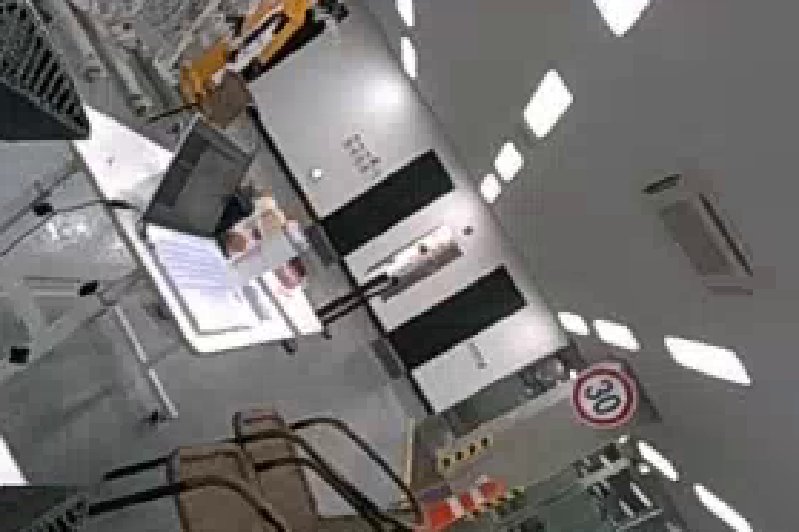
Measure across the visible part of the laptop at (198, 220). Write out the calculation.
Physical size ~ 39.6 cm
Edges: (195, 121), (202, 333)
Apparent size = sqrt((202 - 195)**2 + (333 - 121)**2) = 212 px
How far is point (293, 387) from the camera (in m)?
4.292
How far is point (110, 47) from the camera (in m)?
4.409
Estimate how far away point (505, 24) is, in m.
5.002
